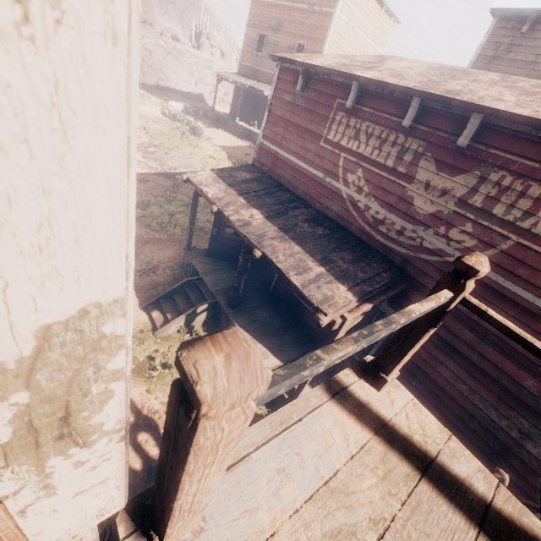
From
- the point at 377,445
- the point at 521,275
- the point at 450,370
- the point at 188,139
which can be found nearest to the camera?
the point at 377,445

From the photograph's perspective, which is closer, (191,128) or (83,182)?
(83,182)

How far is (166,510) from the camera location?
81cm

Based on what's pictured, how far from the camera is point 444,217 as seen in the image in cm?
493

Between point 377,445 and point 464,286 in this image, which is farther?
point 377,445

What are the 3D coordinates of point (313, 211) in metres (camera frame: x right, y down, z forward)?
(1.11, -1.53, 7.02)

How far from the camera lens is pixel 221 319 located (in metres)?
8.23

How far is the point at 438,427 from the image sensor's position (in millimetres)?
1951

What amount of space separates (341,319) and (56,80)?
475cm

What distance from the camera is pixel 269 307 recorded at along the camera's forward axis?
8.41 meters

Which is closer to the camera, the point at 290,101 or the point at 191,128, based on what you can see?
the point at 290,101

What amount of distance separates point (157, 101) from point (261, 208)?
2661 cm

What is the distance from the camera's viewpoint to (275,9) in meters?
19.5

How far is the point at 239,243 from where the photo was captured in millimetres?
9391

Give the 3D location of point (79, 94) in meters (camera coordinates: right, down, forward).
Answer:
(-0.20, -0.18, 0.28)

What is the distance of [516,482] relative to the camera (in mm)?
4641

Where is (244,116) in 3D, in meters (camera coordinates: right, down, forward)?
(-2.26, -13.52, 23.70)

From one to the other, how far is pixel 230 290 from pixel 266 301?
120 cm

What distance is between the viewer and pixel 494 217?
4391 mm

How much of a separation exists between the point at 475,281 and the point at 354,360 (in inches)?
133

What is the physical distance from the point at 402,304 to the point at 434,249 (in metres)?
1.31

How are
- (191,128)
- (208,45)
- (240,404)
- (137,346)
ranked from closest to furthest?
(240,404), (137,346), (191,128), (208,45)

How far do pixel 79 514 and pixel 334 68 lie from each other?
768 cm
